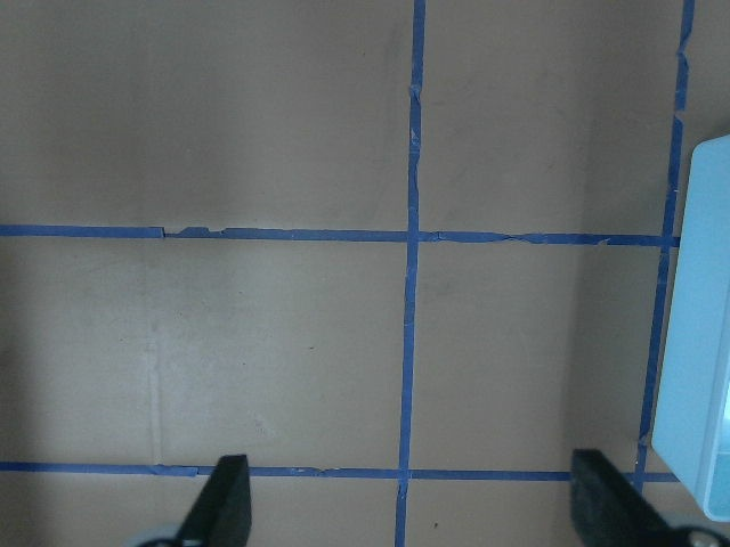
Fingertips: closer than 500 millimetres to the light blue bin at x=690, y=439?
Yes.
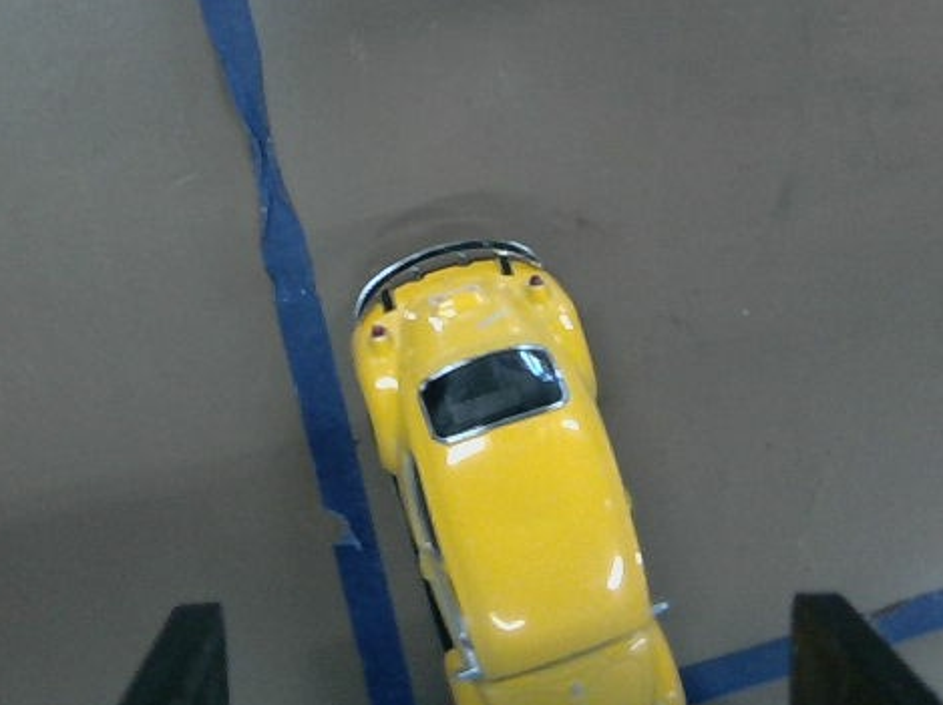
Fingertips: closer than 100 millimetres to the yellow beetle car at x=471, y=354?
Yes.
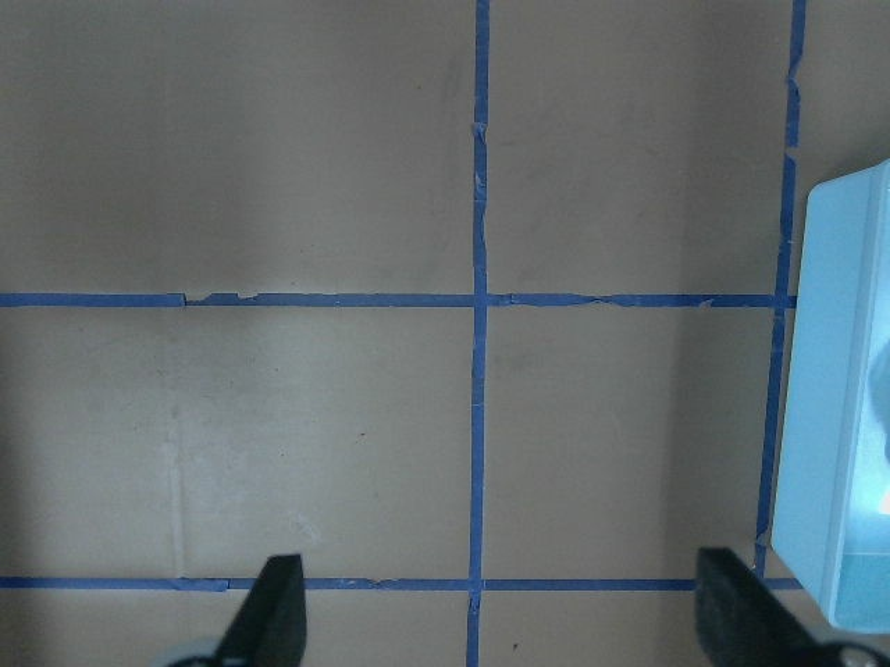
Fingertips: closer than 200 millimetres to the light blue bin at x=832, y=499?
No.
